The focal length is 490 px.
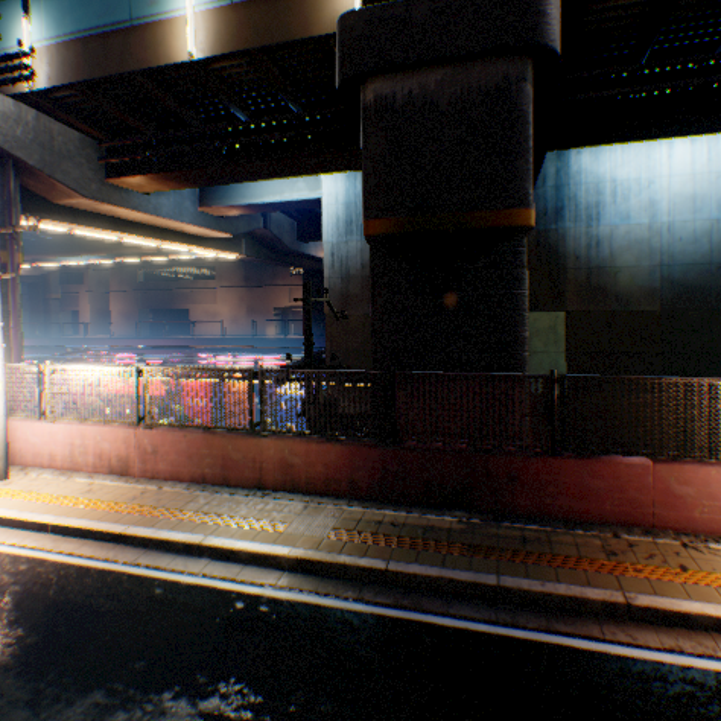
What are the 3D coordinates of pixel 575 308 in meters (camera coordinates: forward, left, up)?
(17.63, -7.73, 1.97)

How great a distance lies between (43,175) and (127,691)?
47.3 feet

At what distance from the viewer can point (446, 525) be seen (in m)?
7.71

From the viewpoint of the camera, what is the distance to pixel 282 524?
7.79m

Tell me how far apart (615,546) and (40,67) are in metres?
16.7

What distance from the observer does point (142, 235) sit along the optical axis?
19753mm

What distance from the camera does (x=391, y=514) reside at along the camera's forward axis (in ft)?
26.6

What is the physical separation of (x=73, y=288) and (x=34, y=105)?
56.8 meters

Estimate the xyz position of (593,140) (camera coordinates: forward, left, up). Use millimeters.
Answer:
(13314, -6532, 6204)

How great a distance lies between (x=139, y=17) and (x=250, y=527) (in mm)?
12161

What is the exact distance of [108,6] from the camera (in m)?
11.4

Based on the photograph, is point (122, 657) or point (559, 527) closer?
point (122, 657)

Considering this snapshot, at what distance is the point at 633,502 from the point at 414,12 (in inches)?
366

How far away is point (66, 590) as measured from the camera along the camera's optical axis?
6471 millimetres

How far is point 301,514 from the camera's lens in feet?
26.7

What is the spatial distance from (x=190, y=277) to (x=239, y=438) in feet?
182

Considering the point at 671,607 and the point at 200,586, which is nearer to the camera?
the point at 671,607

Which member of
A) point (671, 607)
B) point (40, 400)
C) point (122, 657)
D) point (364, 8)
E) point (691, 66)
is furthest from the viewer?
point (691, 66)

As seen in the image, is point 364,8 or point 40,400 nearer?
point 364,8

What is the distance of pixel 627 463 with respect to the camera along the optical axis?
7.44 metres

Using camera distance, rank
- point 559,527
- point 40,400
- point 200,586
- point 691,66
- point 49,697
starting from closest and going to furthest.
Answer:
point 49,697 → point 200,586 → point 559,527 → point 40,400 → point 691,66

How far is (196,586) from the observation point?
655cm

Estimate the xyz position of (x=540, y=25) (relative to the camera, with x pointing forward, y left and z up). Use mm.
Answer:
(8305, -3228, 6035)
